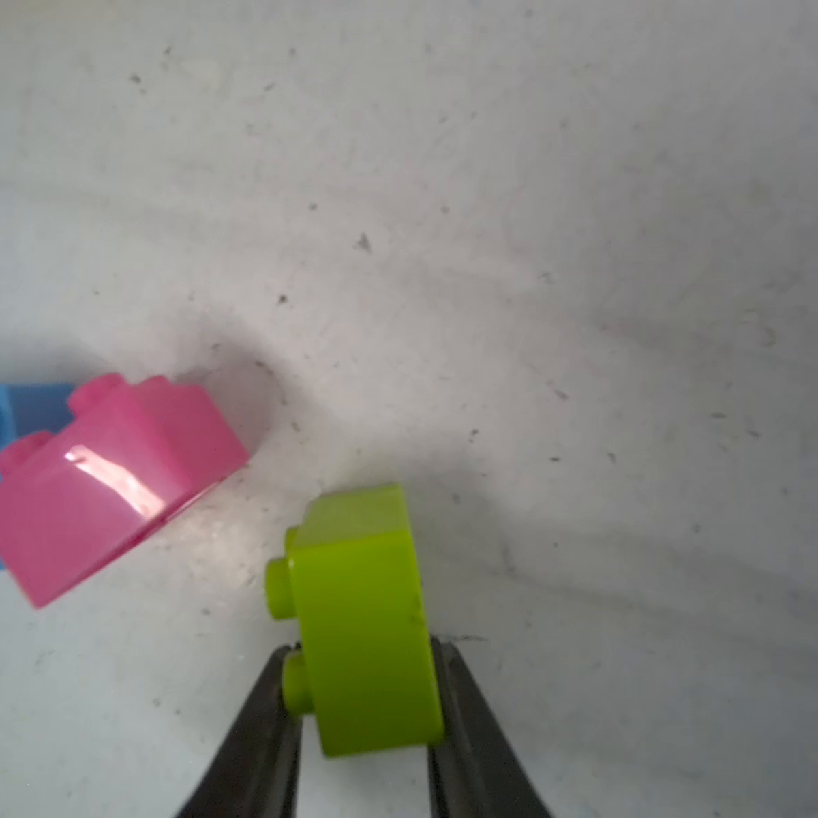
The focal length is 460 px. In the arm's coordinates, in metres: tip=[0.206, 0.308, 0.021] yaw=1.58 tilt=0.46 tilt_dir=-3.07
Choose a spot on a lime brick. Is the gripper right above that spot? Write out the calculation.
Lime brick: pixel (360, 609)
Spot straight below the gripper: (369, 670)
Offset right in the image ≈ -0.001 m
Offset up in the image ≈ 0.021 m
Image right, in the arm's axes = (cos(yaw), sin(yaw)) = (cos(1.58), sin(1.58)) = (-0.009, 1.000)
Image up, in the arm's axes = (-sin(yaw), cos(yaw)) = (-1.000, -0.009)
Move = offset right × image right + offset up × image up = -0.001 × (-0.009, 1.000) + 0.021 × (-1.000, -0.009) = (-0.021, -0.001) m
New position = tip + move = (0.206, 0.308) + (-0.021, -0.001) = (0.185, 0.307) m
Length of the move = √((-0.021)² + (-0.001)²) = 0.021 m
Lined up (within 0.02 m)? 0.021 ≥ 0.02, so no
